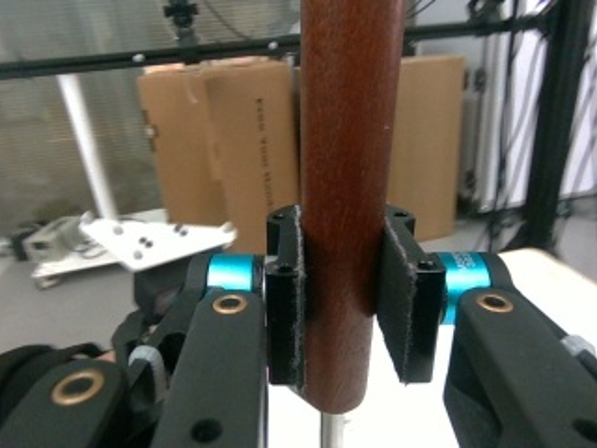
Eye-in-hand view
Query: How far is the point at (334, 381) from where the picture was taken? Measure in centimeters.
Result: approximately 10.8 centimeters
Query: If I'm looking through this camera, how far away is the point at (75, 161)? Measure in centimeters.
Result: approximately 243.6 centimeters
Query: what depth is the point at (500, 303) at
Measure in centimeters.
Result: approximately 6.8 centimeters
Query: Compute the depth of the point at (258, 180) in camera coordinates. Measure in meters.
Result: approximately 1.560 meters
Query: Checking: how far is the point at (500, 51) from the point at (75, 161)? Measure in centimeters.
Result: approximately 239.0 centimeters
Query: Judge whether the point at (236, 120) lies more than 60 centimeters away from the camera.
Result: yes
